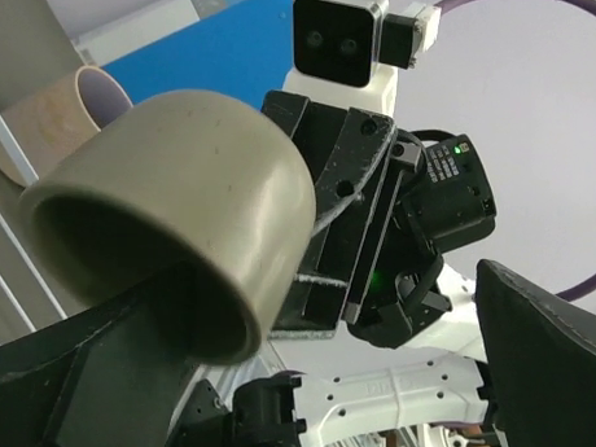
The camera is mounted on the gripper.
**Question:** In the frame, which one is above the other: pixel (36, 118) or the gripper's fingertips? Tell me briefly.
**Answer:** Pixel (36, 118) appears above the gripper's fingertips in the frame.

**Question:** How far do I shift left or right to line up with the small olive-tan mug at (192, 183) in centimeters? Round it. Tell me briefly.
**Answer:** Looks like 3 cm to the left.

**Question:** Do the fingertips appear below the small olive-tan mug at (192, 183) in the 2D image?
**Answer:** Yes.

